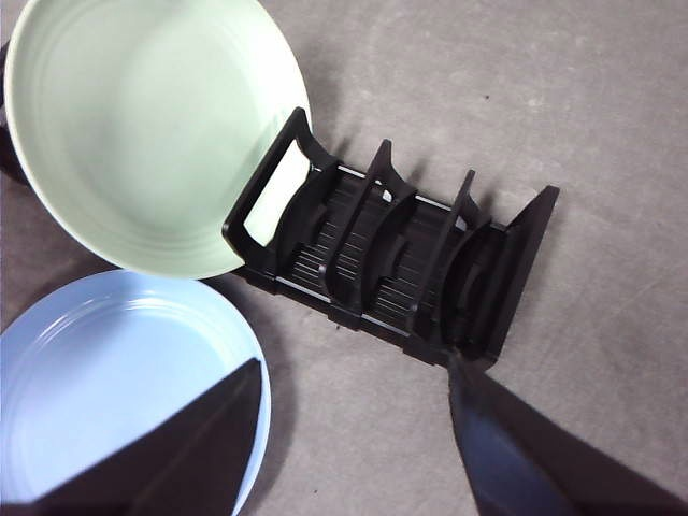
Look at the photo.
[request] What distance is point (155, 296) from the camera at? Use a full sentence.
[reply] Measured from the camera, point (155, 296) is 13.8 inches away.
[request] How far is point (143, 138) from me, looking through this camera? Use a full sentence.
[reply] Point (143, 138) has a depth from the camera of 12.3 inches.
[request] Depth of point (290, 56) from the viewer? Use a full sentence.
[reply] The scene depth at point (290, 56) is 13.9 inches.
[request] Distance from camera: which is greater, point (461, 435) or point (519, 153)? Use a full sentence.
[reply] Depth comparison of point (461, 435) and point (519, 153): the farther is point (519, 153).
